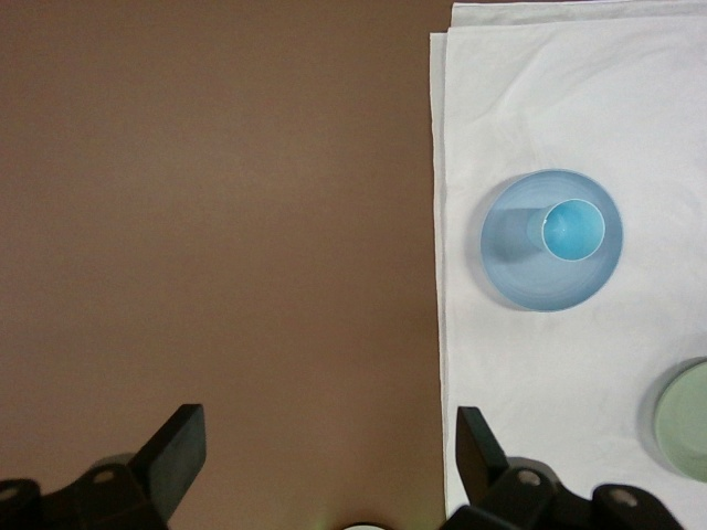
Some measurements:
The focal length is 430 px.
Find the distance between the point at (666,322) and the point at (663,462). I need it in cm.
22.2 cm.
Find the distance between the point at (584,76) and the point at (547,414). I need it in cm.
49.2 cm.
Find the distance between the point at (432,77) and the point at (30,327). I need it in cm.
70.9 cm.
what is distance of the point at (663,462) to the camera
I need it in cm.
65.8 cm.
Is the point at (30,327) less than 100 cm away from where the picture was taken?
Yes.
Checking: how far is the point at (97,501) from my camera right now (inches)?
3.8 in.
